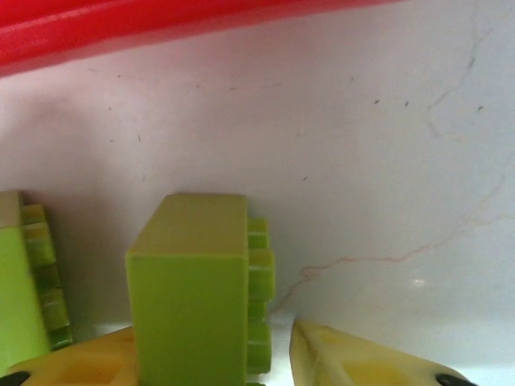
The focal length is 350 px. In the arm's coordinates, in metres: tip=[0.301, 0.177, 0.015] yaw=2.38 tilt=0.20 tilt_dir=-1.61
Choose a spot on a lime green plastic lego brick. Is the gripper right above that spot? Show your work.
Lime green plastic lego brick: at (191, 302)
Going straight down, the gripper lands at: (234, 336)
Offset right in the image ≈ -0.004 m
Offset up in the image ≈ 0.028 m
Image right, in the arm's axes = (cos(yaw), sin(yaw)) = (cos(2.38), sin(2.38)) = (-0.724, 0.690)
Image up, in the arm's axes = (-sin(yaw), cos(yaw)) = (-0.690, -0.724)
Move = offset right · image right + offset up · image up = -0.004 · (-0.724, 0.690) + 0.028 · (-0.690, -0.724) = (-0.016, -0.023) m
New position = tip + move = (0.301, 0.177) + (-0.016, -0.023) = (0.285, 0.154) m
Distance to move = √((-0.016)² + (-0.023)²) = 0.028 m
Lined up (within 0.02 m)? 0.028 ≥ 0.02, so no
